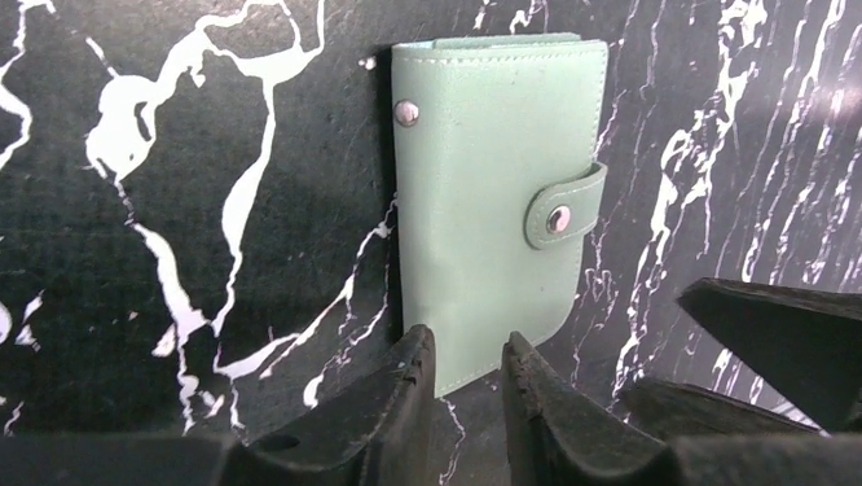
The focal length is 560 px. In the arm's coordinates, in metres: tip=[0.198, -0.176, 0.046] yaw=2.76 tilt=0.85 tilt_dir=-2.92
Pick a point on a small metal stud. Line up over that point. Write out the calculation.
Small metal stud: pixel (405, 110)
Where the gripper would land: (409, 305)
Offset right in the image ~ 0.001 m
Offset up in the image ~ 0.056 m
Image right, in the arm's axes = (cos(yaw), sin(yaw)) = (cos(2.76), sin(2.76)) = (-0.928, 0.372)
Image up, in the arm's axes = (-sin(yaw), cos(yaw)) = (-0.372, -0.928)
Move = offset right * image right + offset up * image up = 0.001 * (-0.928, 0.372) + 0.056 * (-0.372, -0.928) = (-0.022, -0.052) m
Target = tip + move = (0.198, -0.176) + (-0.022, -0.052) = (0.176, -0.228) m
Distance to move = sqrt((-0.022)**2 + (-0.052)**2) = 0.056 m
Lined up to begin with (within 0.02 m)? 0.056 >= 0.02, so no
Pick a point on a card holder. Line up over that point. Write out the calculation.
Card holder: pixel (497, 96)
Where the gripper would land: (409, 305)
Offset right in the image ~ 0.024 m
Offset up in the image ~ 0.058 m
Image right, in the arm's axes = (cos(yaw), sin(yaw)) = (cos(2.76), sin(2.76)) = (-0.928, 0.372)
Image up, in the arm's axes = (-sin(yaw), cos(yaw)) = (-0.372, -0.928)
Move = offset right * image right + offset up * image up = 0.024 * (-0.928, 0.372) + 0.058 * (-0.372, -0.928) = (-0.044, -0.045) m
Target = tip + move = (0.198, -0.176) + (-0.044, -0.045) = (0.154, -0.221) m
Distance to move = sqrt((-0.044)**2 + (-0.045)**2) = 0.063 m
Lined up to begin with (within 0.02 m)? 0.063 >= 0.02, so no
